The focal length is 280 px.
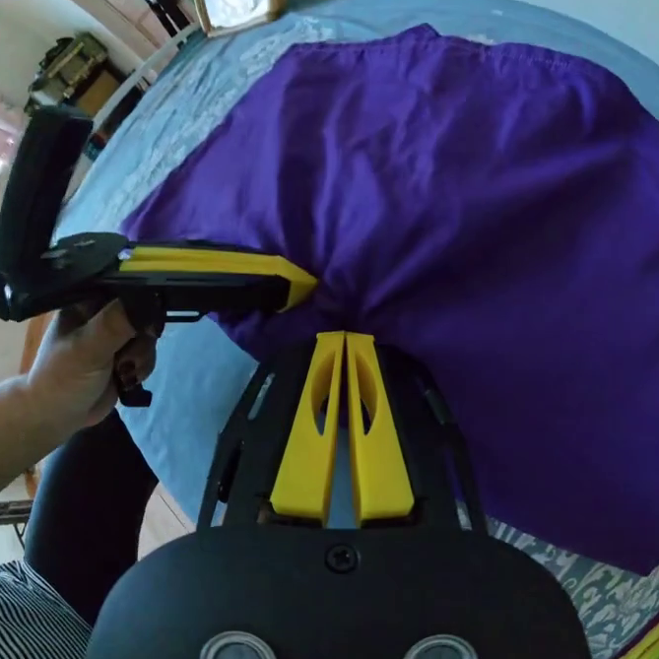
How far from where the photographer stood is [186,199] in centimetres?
39.7

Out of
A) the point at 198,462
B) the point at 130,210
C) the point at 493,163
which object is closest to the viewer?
the point at 493,163

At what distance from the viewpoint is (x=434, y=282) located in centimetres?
22.1

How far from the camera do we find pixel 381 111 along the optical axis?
269 mm

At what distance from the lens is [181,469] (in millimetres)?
300

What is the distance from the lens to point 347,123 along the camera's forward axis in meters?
0.29

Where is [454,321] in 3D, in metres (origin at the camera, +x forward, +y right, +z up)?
(0.214, 0.103, 0.007)

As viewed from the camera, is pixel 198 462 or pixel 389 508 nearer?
pixel 389 508

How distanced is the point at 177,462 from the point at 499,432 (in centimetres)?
36.6

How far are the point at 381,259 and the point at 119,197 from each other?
759 mm

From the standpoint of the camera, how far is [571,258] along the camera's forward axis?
17.9 cm

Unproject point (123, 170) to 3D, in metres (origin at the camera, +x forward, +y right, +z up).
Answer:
(0.622, -0.616, 0.478)

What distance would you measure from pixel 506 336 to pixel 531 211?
0.12m

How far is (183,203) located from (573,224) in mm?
518

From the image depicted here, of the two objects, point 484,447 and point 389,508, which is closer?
point 389,508

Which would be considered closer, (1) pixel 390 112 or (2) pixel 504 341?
(2) pixel 504 341

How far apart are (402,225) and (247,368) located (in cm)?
21.0

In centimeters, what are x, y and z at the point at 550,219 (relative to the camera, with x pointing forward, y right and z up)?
(18.8, 19.4, 10.2)

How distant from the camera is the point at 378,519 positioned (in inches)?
2.24

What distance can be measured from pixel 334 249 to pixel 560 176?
233 mm

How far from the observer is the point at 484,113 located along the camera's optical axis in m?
0.22

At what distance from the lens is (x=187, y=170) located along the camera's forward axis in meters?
0.42

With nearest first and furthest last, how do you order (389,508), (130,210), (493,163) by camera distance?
(389,508) < (493,163) < (130,210)
